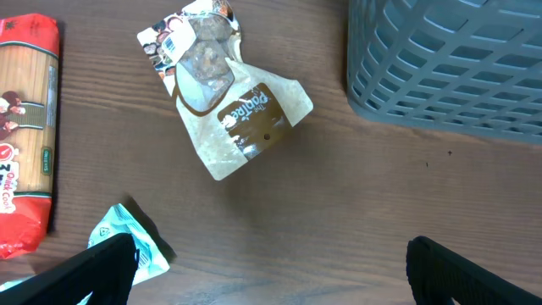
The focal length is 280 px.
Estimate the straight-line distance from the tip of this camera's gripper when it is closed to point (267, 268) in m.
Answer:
0.219

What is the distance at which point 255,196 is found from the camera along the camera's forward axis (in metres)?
0.319

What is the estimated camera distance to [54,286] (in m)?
0.062

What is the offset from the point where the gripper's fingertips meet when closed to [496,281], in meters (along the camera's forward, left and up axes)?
(-0.033, -0.052, 0.004)

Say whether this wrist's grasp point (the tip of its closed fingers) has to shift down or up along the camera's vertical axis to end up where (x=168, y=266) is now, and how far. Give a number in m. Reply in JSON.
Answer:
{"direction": "down", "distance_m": 0.080}

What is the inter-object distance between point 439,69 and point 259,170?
0.674ft

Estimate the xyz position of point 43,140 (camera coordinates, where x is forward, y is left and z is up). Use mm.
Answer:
(303, 256, 14)

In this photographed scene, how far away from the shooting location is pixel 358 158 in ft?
1.125

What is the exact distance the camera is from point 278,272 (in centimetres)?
29.4

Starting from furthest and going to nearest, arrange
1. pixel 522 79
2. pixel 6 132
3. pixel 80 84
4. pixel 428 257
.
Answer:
1. pixel 80 84
2. pixel 6 132
3. pixel 522 79
4. pixel 428 257

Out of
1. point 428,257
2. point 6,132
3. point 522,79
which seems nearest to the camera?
point 428,257

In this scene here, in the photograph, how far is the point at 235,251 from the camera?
0.298 meters

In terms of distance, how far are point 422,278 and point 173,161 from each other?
0.293m

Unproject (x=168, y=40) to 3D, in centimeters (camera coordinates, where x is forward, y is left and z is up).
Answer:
(36.1, 13.7, 14.8)

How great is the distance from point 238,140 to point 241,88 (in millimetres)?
59

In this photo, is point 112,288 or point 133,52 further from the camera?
point 133,52

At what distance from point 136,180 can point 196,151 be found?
75mm

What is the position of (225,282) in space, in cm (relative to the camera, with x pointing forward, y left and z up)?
(28.8, 5.0, -13.6)

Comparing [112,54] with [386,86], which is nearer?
[386,86]

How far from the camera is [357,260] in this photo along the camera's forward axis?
304 millimetres

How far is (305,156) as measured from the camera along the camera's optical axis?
339 mm

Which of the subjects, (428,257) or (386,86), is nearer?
(428,257)

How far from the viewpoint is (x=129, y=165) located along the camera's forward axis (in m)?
0.320

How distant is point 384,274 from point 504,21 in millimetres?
253

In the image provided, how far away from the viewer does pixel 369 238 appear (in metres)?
0.312

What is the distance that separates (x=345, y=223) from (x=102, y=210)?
27.2 centimetres

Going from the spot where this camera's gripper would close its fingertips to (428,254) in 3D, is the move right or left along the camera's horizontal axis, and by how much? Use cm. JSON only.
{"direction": "right", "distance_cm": 4.7}
